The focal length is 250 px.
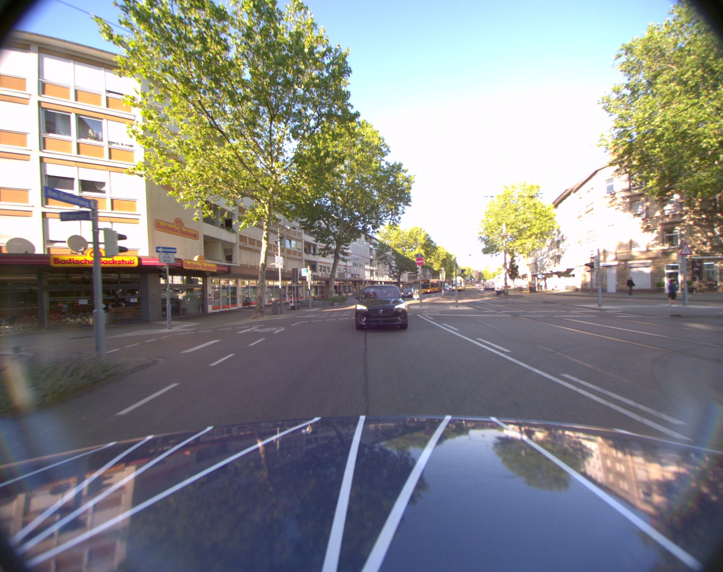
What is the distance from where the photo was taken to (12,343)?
10612 mm

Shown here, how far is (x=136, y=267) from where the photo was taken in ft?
41.6

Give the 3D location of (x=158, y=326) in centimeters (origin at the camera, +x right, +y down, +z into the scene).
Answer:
(-1091, 203, 1352)

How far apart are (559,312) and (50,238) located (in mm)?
27140

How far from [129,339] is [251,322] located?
489cm

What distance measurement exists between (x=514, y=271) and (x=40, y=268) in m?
66.7

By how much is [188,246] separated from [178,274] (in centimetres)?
282

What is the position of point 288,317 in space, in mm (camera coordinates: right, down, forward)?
(-4547, 1776, 15462)

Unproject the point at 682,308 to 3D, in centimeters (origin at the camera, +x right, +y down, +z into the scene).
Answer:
(1724, 105, 1369)

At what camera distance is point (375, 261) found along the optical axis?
68.1 m

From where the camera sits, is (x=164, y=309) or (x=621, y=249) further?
(x=621, y=249)

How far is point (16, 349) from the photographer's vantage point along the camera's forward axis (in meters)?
9.44

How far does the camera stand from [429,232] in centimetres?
6277

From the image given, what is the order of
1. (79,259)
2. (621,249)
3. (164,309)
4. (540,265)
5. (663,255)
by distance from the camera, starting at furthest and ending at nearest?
1. (540,265)
2. (621,249)
3. (663,255)
4. (164,309)
5. (79,259)

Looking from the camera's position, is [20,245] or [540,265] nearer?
[20,245]

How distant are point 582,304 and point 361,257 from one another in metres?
45.3

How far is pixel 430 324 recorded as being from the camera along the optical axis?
10.9 meters

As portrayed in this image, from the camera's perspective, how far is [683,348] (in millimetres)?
6233

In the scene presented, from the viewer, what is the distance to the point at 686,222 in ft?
83.5

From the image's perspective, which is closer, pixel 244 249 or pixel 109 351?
pixel 109 351

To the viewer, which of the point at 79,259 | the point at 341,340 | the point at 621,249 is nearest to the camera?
the point at 341,340

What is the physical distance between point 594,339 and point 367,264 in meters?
55.9

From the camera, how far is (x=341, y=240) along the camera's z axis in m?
27.1
